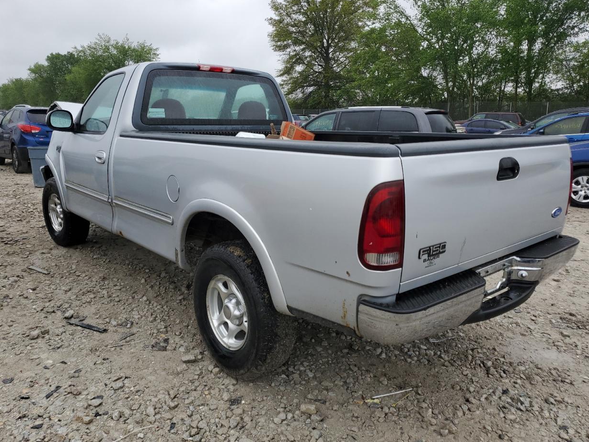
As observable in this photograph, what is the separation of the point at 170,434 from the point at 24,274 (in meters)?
2.91

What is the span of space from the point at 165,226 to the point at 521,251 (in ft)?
7.39

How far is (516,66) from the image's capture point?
3124cm

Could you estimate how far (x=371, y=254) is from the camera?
1831 mm

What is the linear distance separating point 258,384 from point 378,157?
163 centimetres

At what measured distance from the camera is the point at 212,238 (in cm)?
292

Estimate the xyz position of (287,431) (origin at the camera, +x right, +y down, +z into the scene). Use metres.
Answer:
(-0.04, 1.11, 2.30)

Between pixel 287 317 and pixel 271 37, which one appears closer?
pixel 287 317

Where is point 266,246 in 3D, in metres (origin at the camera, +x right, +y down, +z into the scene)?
(-0.14, 0.13, 2.21)

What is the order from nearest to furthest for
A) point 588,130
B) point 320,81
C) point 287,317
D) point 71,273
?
point 287,317
point 71,273
point 588,130
point 320,81

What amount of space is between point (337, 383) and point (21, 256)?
12.9 feet

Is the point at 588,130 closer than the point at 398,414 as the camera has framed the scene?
No

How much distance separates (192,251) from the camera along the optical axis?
3.00 m

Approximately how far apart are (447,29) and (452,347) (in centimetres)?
3224

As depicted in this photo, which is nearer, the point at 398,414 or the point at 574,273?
the point at 398,414

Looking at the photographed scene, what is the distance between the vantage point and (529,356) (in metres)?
3.00

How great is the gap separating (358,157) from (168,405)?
1.76 meters

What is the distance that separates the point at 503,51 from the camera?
101 feet

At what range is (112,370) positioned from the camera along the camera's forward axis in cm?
277

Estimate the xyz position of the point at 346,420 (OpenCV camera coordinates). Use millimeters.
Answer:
(285, 1085, 2383)

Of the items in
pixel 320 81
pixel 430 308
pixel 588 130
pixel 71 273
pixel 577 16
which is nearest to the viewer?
pixel 430 308

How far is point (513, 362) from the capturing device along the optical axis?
292 centimetres

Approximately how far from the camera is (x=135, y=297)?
3848 millimetres
